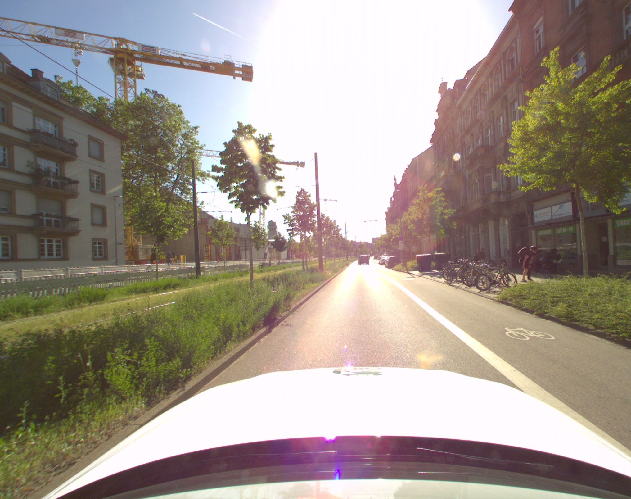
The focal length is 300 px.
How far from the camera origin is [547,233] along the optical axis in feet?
52.4

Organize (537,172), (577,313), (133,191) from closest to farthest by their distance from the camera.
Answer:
(577,313), (537,172), (133,191)

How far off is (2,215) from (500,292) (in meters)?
31.3

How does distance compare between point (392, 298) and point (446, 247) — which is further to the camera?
point (446, 247)

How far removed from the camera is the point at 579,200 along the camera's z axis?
321 inches

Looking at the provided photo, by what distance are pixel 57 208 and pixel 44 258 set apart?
13.9ft

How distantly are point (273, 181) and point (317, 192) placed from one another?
14.9 metres

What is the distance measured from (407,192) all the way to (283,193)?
62.8 meters

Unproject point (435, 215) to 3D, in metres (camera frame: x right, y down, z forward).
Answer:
(10.89, -3.00, 25.88)

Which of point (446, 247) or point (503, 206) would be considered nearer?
point (503, 206)

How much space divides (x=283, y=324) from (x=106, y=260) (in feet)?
103

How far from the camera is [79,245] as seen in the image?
2937 centimetres

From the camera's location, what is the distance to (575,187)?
8133 mm

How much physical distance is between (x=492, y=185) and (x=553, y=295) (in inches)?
741

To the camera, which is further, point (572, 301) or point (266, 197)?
point (266, 197)

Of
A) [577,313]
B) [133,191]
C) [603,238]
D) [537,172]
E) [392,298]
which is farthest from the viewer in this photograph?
[133,191]

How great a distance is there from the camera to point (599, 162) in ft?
23.1

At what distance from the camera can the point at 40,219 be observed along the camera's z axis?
26.5 metres

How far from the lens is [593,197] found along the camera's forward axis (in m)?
8.26

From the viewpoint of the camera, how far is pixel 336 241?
39.3 meters

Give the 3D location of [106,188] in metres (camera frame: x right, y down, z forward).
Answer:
(-20.14, -5.95, 32.65)

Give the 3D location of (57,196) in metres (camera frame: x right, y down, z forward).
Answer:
(-20.84, -4.28, 27.76)

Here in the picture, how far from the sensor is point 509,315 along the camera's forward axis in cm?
680
